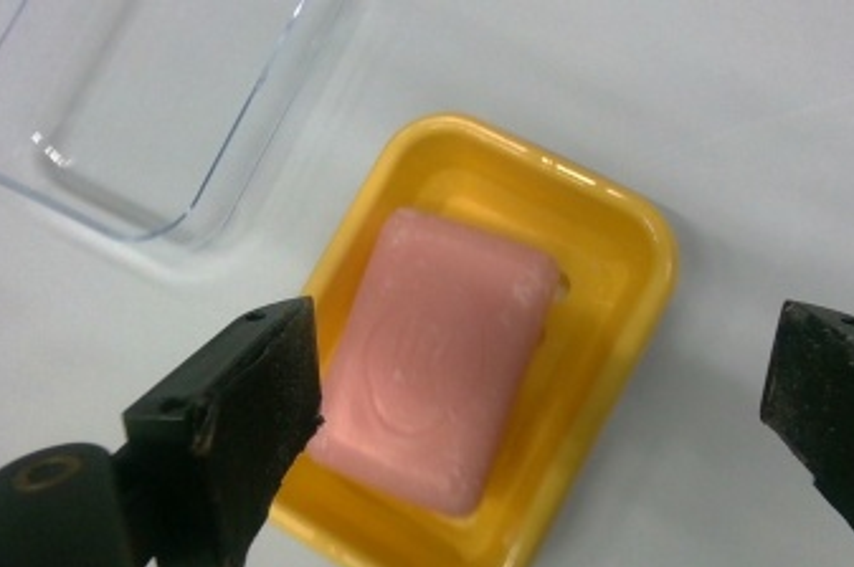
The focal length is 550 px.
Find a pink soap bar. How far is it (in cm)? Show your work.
Position in the image: (454, 297)
Endpoints: (384, 488), (481, 230)
Size in the image = sqrt((481 - 384)^2 + (488 - 230)^2) = 276 px
Physical size ≈ 7.4 cm
Depth = focal length * physical size / size in the image = 550 * 7.4 / 276 = 14.7 cm
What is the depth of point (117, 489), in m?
0.060
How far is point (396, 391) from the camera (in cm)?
14.6
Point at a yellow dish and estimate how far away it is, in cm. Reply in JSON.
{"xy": [457, 170], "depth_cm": 17.5}
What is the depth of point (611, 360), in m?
0.147
